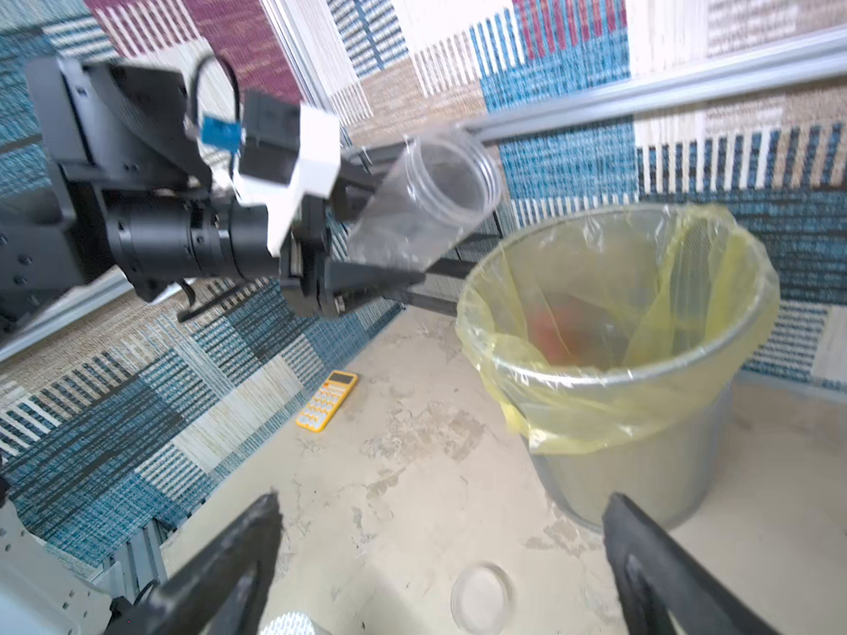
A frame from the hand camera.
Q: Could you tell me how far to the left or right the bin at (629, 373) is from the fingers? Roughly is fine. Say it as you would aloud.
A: Thirteen centimetres to the right.
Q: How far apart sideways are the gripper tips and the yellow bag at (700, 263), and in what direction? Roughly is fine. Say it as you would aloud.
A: Twenty-six centimetres to the right.
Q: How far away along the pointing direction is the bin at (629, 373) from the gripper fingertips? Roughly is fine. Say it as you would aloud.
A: Fourteen centimetres.
